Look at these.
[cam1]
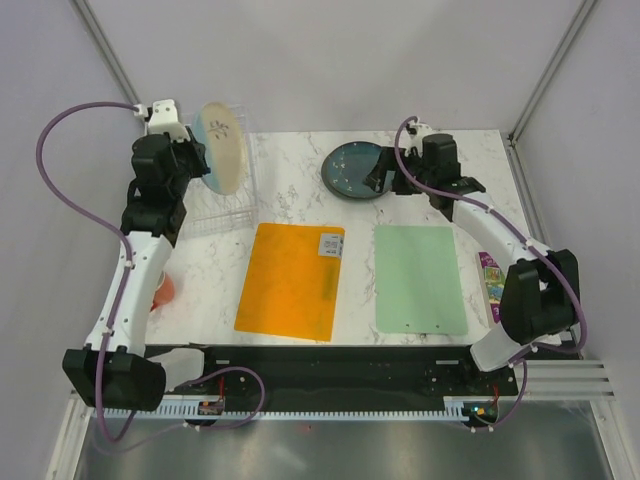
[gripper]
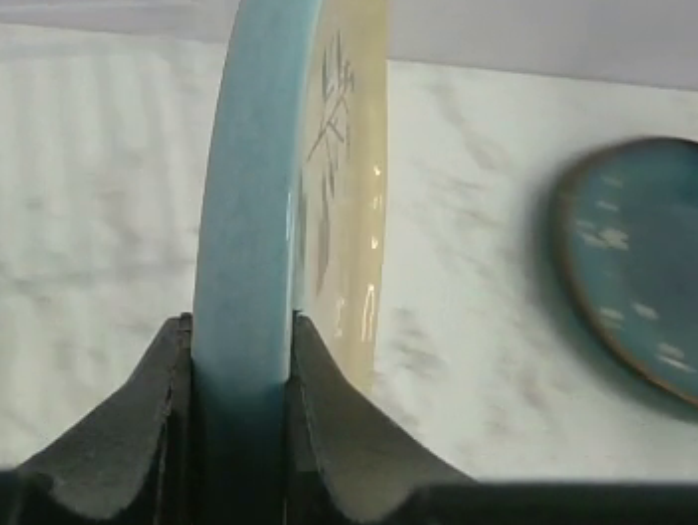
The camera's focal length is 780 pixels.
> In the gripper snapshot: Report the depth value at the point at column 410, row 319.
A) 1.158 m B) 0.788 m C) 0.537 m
C)
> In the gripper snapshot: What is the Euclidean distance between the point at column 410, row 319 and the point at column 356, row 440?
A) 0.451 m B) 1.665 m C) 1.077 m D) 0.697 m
A)
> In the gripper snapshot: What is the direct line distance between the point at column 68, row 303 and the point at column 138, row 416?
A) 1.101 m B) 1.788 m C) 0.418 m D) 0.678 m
C)
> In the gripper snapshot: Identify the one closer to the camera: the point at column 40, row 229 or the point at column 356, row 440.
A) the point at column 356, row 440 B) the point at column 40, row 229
A)
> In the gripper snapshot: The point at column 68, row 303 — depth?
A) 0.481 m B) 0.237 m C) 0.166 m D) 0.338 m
A)
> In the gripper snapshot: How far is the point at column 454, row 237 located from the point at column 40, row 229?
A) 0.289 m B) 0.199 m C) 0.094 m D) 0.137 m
A)
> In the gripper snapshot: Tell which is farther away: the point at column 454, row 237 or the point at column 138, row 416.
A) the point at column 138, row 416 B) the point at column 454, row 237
B)
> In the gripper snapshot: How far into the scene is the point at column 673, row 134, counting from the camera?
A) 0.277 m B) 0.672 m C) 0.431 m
B)
